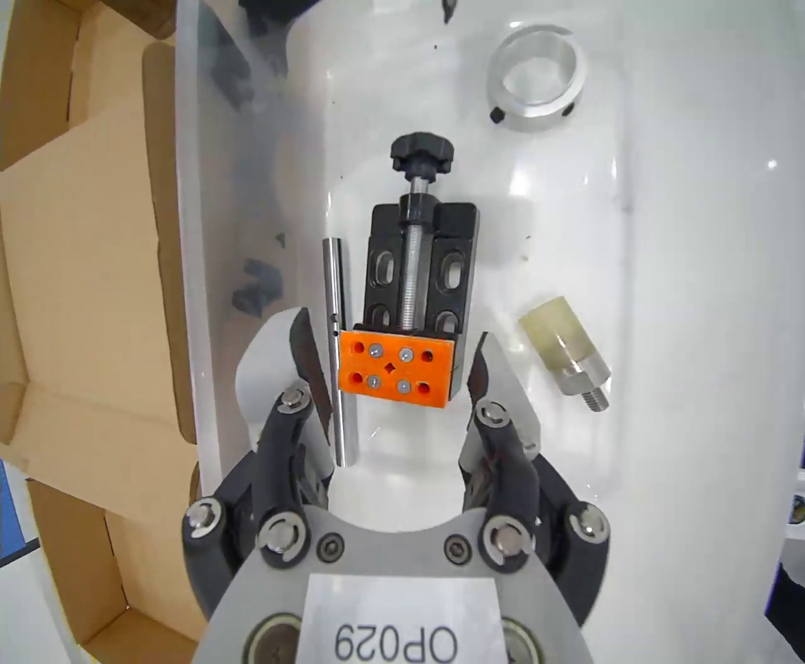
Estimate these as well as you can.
> How long is the threaded stud near 567,352 physically? Answer in a sentence.
I'd guess 6.2 cm.
> Width of the threaded stud near 567,352 please. Answer in a sentence.
It measures about 2.4 cm.
> camera to the orange end block near 390,368 distance pls
Tell me briefly.
14.8 cm or so.
> how far between the orange end block near 390,368 and the steel rod near 334,282
Tell me briefly.
Around 7.6 cm, point to point.
